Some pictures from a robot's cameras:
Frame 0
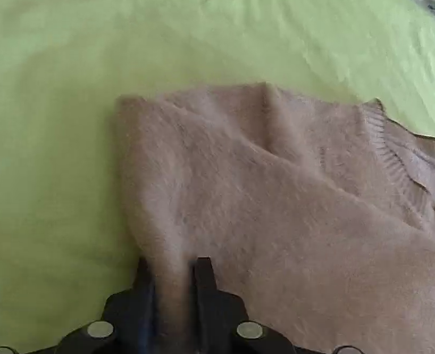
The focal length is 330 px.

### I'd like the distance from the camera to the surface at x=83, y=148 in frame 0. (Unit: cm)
~13.3 cm

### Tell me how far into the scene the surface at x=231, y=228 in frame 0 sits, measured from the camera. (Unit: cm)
~12.6 cm

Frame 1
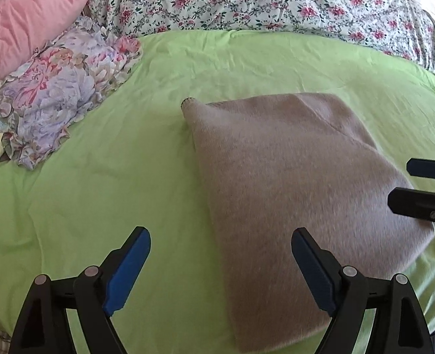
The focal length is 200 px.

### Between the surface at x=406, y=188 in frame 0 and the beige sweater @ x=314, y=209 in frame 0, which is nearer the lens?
The beige sweater @ x=314, y=209 in frame 0

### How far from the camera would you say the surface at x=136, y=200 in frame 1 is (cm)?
~23.0 cm

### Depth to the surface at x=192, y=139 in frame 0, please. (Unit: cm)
~13.6 cm

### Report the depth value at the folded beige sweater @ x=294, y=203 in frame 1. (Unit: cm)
~15.1 cm

